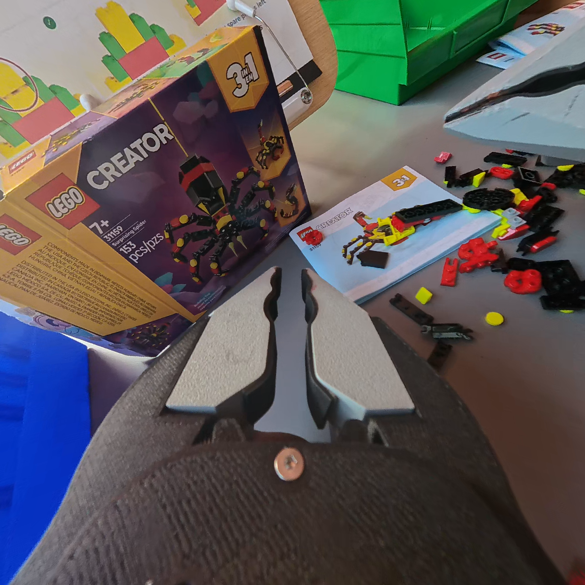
**Question:** Less than 400 mm between the lens and pixel <548, 172>? Format: JSON
**Answer:** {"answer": true}

**Question:** Camera distance of pixel <124, 400>? I need it in mm. Format: JSON
**Answer:** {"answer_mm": 65}

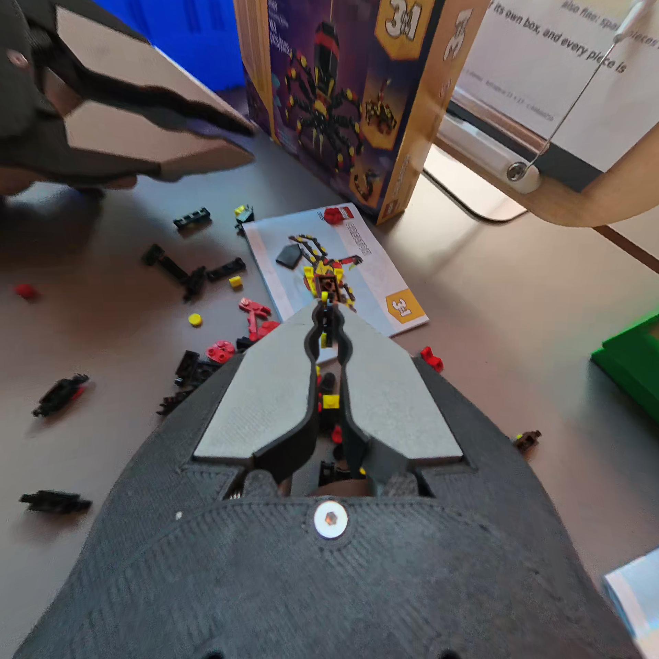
**Question:** Less than 300 mm between the lens and pixel <528, 127>? Format: JSON
**Answer:** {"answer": true}

**Question:** Camera distance of pixel <612, 384>? I need it in mm. Format: JSON
**Answer:** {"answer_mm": 204}

